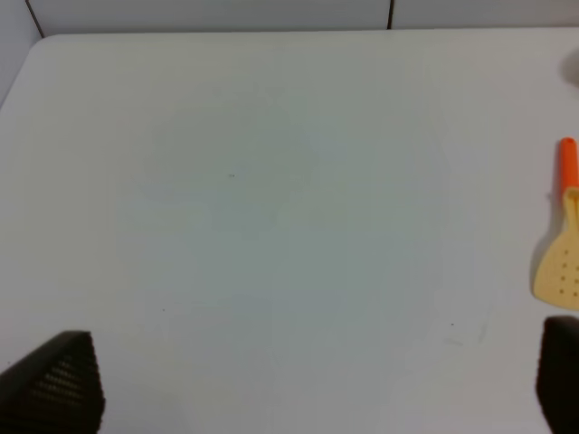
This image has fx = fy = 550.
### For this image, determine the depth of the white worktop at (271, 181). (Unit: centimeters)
Approximately 48.2 centimetres.

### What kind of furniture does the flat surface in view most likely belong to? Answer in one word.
table

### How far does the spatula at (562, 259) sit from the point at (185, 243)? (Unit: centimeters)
Approximately 28.9 centimetres.

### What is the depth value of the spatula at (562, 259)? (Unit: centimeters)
Approximately 41.5 centimetres.

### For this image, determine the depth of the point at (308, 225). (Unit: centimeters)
Approximately 44.9 centimetres.

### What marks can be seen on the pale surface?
a few small dark specks

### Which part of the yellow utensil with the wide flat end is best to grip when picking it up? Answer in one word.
handle

